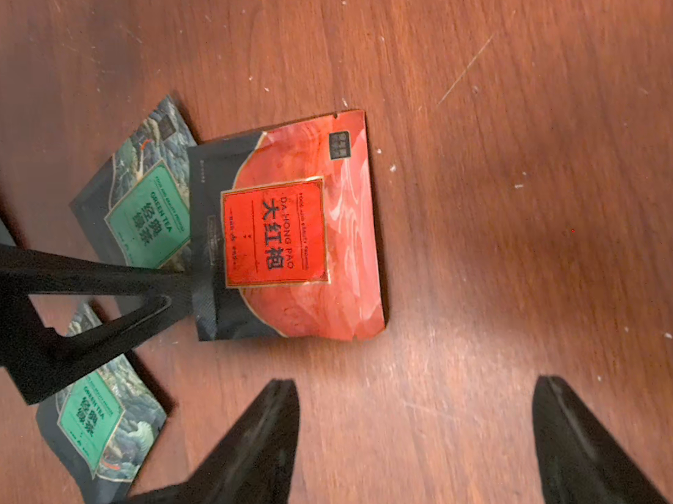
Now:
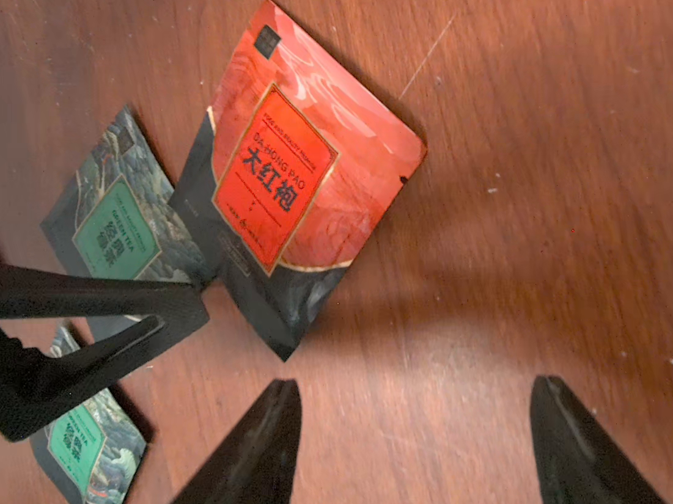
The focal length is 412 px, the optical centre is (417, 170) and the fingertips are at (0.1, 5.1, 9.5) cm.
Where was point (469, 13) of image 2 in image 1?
[506, 34]
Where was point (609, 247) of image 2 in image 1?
[618, 236]
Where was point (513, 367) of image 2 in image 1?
[529, 341]
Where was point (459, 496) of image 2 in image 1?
[474, 459]
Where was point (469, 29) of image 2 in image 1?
[505, 48]
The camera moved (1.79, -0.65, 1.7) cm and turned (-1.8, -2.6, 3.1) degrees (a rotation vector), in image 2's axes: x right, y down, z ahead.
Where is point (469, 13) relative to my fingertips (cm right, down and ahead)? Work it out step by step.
In image 1: (506, 34)
Lens distortion: small
With the camera's turn undone = (506, 34) rotated by (1.8, 2.6, -3.1) degrees = (519, 13)
Parallax in x = 519 − 469 = 50 px
Pixels from centre = 519 − 417 = 102 px
Depth = (focal length × move right − pixels from centre × move ahead) ÷ parallax = (412 × 1.79 − 102 × 1.7) ÷ 50 = (737.48 − 173.4) ÷ 50 = 564.08 ÷ 50 = 11.3 cm
Right of the camera ≈ 1.4 cm
Down from the camera ≈ -4.0 cm
From the fingertips = (right, down, depth) − fingertips = (1.4, -4.0, 11.3) − (0.1, 5.1, 9.5) = (1.3, -9.1, 1.8) cm
Between the fingers? no
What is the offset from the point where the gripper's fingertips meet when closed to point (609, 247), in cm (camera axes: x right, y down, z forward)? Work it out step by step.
In image 1: (618, 236)
Lens distortion: small
With the camera's turn undone = (618, 236) rotated by (1.8, 2.6, -3.1) degrees = (644, 213)
Parallax in x = 644 − 609 = 35 px
Pixels from centre = 644 − 417 = 227 px
Depth = (focal length × move right − pixels from centre × move ahead) ÷ parallax = (412 × 1.79 − 227 × 1.7) ÷ 35 = (737.48 − 385.9) ÷ 35 = 351.58 ÷ 35 = 10.0 cm
Right of the camera ≈ 4.7 cm
Down from the camera ≈ 1.7 cm
From the fingertips = (right, down, depth) − fingertips = (4.7, 1.7, 10.0) − (0.1, 5.1, 9.5) = (4.6, -3.4, 0.5) cm
Between the fingers? no
